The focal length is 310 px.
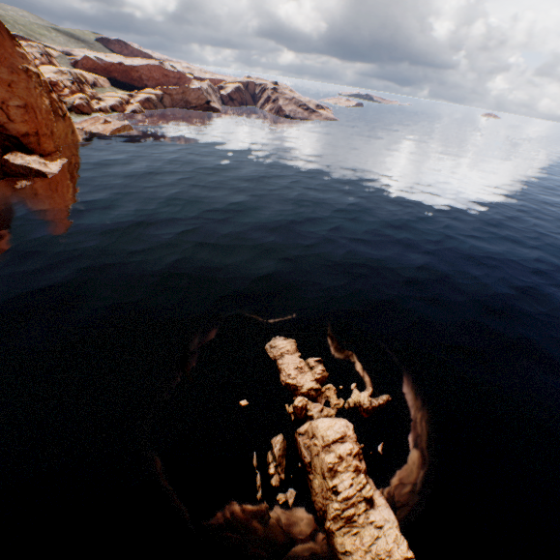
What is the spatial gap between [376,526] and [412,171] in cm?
7936

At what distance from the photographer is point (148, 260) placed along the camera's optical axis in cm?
3292

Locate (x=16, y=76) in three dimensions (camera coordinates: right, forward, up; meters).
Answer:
(-41.24, 50.46, 31.92)

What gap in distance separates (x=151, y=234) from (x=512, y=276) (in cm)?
4514

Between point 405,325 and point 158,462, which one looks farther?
point 405,325

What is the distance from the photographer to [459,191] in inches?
2661

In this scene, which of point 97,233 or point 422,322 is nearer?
point 422,322

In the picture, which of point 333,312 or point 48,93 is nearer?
point 333,312

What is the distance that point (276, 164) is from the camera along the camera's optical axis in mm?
68022

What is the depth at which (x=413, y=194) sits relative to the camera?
6164 cm

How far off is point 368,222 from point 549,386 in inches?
1190

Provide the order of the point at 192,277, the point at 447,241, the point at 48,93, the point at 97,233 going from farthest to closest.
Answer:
the point at 48,93 > the point at 447,241 > the point at 97,233 > the point at 192,277

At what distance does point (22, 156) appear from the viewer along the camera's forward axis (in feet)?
159

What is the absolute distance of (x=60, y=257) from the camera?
31.8 metres

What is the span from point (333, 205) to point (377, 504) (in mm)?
43708

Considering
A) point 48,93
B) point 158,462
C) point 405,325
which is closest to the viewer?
point 158,462

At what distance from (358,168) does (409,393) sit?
62.4 meters

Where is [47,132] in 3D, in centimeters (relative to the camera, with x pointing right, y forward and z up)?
(-3975, 5485, 2542)

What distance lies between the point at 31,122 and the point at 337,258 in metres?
54.9

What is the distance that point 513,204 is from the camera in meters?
63.7

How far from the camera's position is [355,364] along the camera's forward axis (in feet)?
79.2

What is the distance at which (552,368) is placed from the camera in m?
25.8

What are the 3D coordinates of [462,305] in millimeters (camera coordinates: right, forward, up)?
(19427, 32160, -2642)
